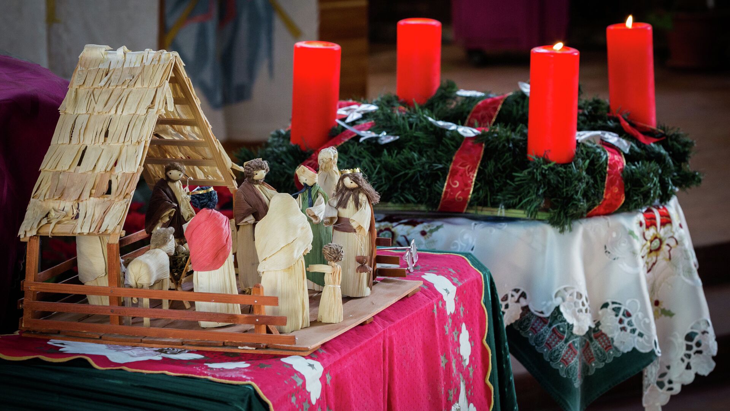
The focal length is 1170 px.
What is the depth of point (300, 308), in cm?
122.8
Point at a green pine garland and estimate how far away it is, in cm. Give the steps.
Position in the image: (499, 161)
Edge pixels: (240, 150), (700, 176)
Size in the image = √((700 − 240)² + (176 − 150)²) = 461 px
Real size ≈ 66.2 cm
Distance from the camera = focal length × real size / size in the image = 1170 × 66.2 / 461 = 168.0 cm
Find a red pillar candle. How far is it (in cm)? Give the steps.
Position in the image: (553, 103)
Edge pixels: (552, 160), (555, 45)
Size in the image = √((555 − 552)² + (160 − 45)²) = 115 px
Real size ≈ 16.1 cm
Distance from the camera = focal length × real size / size in the image = 1170 × 16.1 / 115 = 163.8 cm
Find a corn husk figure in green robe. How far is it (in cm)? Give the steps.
Position in the image: (317, 216)
Edge pixels: (310, 167), (319, 289)
Size in the image = √((319 − 310)² + (289 − 167)²) = 122 px
Real size ≈ 14.4 cm
Distance from the camera = focal length × real size / size in the image = 1170 × 14.4 / 122 = 138.1 cm
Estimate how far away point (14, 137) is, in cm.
139.2
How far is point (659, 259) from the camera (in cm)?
171.8
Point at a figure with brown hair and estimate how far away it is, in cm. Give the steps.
Position in the image: (249, 217)
Edge pixels: (243, 287), (256, 158)
Size in the image = √((256 − 243)² + (287 − 158)²) = 130 px
Real size ≈ 14.6 cm
Distance from the camera = focal length × real size / size in the image = 1170 × 14.6 / 130 = 131.4 cm
